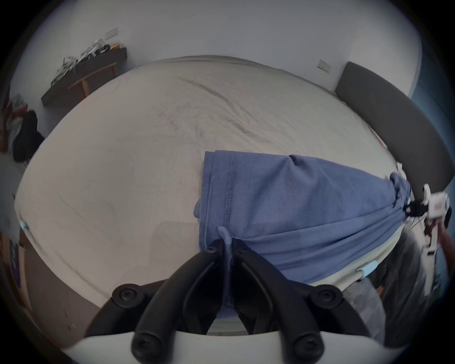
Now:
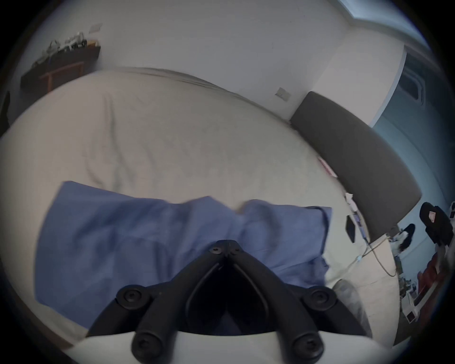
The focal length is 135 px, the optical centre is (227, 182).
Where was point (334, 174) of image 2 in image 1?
[385, 144]
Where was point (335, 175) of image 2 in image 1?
[386, 146]
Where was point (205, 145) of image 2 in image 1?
[310, 118]
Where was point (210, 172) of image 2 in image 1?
[328, 138]
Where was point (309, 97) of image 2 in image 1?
[348, 68]
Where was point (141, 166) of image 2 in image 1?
[292, 132]
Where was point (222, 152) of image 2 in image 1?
[322, 124]
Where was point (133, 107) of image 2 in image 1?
[230, 86]
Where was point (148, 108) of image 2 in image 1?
[244, 87]
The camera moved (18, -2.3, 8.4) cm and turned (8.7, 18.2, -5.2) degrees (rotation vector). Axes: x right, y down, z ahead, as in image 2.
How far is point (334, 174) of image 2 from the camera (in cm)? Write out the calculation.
In image 1: (385, 144)
Lens distortion: too large to triangulate
Depth by eye ≈ 82.8 cm
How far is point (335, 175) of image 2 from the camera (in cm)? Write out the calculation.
In image 1: (386, 146)
Lens distortion: too large to triangulate
Depth by eye ≈ 81.6 cm
